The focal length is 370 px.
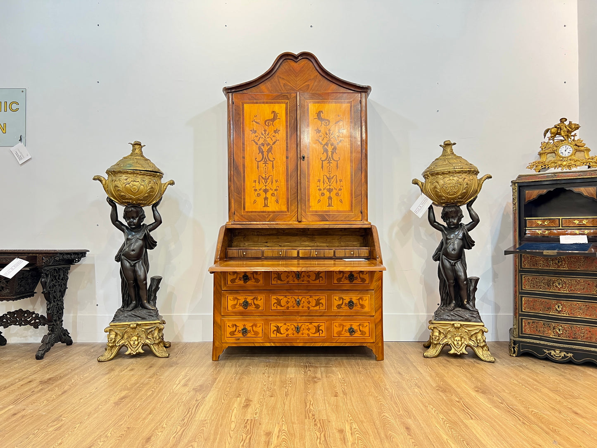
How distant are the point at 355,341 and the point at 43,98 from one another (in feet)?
11.3

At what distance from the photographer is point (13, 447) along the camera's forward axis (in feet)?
5.45

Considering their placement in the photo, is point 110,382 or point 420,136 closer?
point 110,382

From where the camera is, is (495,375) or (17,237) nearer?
(495,375)

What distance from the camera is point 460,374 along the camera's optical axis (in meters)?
2.49

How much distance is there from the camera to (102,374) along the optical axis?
253 cm

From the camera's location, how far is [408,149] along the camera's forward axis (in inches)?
133

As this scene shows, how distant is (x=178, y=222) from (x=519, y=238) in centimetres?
283

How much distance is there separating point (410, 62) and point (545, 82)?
4.02ft

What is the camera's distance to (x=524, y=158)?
11.0 feet

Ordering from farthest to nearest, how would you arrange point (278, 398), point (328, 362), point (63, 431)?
point (328, 362) > point (278, 398) > point (63, 431)

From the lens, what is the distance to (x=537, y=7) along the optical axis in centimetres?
337

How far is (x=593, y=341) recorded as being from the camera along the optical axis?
2613mm

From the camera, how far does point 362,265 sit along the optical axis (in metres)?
2.56

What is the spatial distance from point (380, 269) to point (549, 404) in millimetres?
1170

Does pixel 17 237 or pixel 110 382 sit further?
pixel 17 237

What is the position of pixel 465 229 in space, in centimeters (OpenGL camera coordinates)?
(129, -5, -288)

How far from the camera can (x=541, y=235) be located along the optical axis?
2764 mm

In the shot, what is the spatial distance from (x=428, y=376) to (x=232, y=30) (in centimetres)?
326

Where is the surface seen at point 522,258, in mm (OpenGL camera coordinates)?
(1725, -262, -2869)

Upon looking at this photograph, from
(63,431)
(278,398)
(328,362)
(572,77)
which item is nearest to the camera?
(63,431)

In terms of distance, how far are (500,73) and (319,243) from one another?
2.26 meters

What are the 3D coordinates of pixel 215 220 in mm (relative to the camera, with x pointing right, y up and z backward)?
(-748, 36, -3377)
